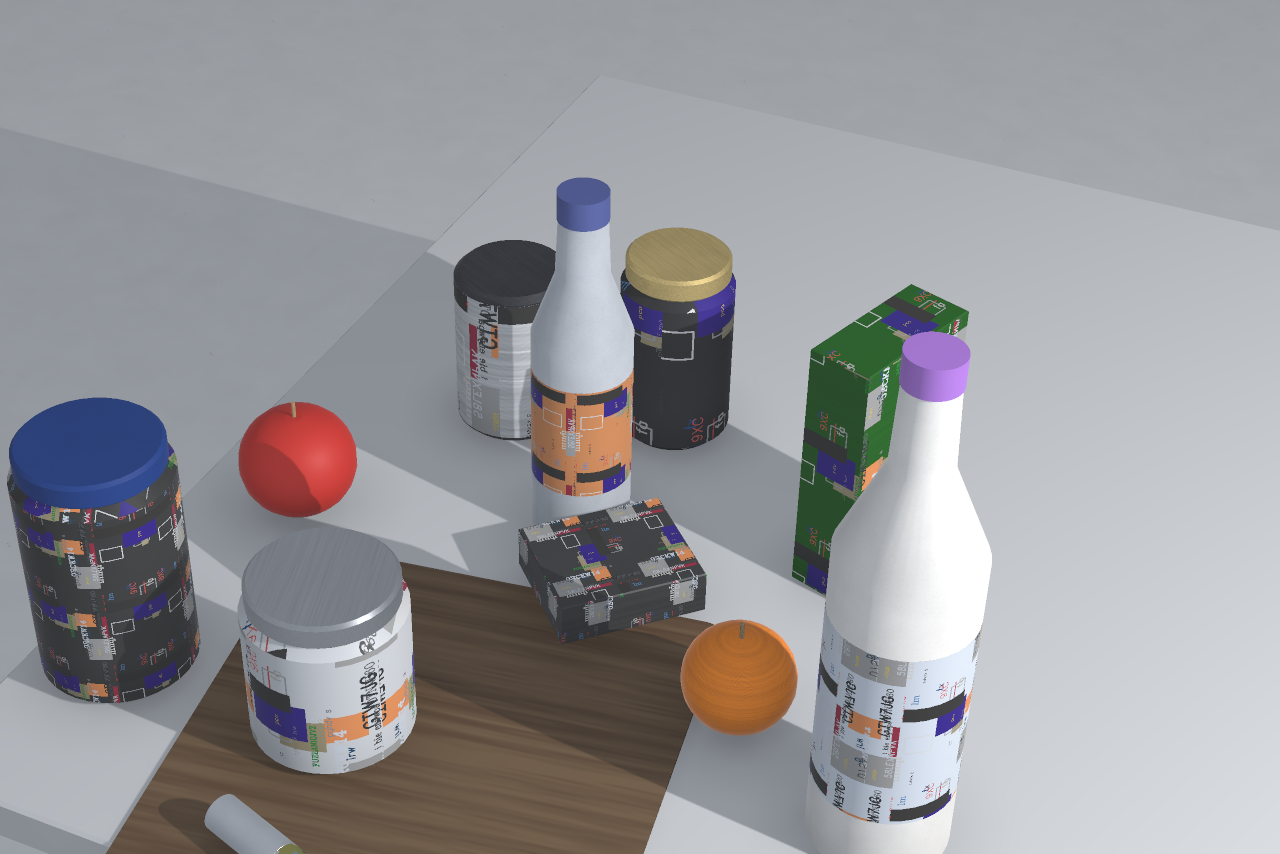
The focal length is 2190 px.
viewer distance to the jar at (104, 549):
3.7ft
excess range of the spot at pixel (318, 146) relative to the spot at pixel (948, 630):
6.5ft
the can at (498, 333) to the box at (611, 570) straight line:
0.6ft
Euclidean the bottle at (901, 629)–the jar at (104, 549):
1.4ft
